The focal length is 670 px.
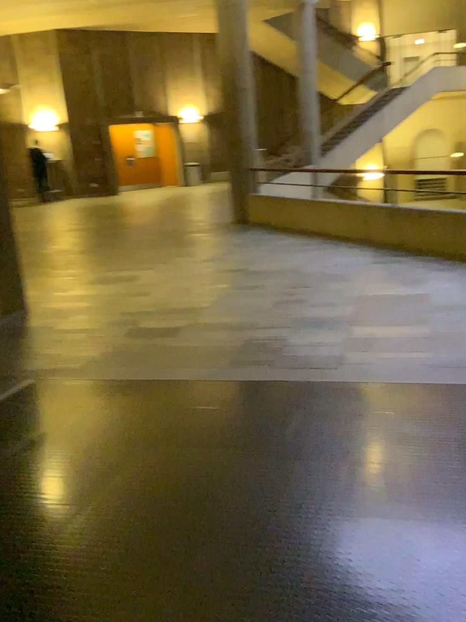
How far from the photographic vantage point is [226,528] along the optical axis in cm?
244

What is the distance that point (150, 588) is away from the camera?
2123mm

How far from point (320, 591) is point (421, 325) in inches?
125

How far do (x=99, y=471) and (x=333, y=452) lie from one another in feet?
3.41

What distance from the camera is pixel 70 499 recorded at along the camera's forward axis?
2.73 m

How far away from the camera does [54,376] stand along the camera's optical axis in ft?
14.8

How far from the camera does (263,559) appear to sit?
7.31 ft

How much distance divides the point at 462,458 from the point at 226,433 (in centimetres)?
114

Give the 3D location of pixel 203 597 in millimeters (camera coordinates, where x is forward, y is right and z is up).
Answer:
(2057, -88, -870)

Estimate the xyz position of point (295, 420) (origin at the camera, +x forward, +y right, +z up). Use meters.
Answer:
(3.45, 0.32, -0.57)

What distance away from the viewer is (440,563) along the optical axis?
6.98 ft

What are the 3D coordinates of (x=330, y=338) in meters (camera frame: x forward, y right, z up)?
(4.86, 0.71, -0.20)

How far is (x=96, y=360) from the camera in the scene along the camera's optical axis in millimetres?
4772

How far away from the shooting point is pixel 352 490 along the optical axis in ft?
8.67

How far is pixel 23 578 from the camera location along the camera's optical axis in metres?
2.23

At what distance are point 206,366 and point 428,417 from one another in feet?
5.42
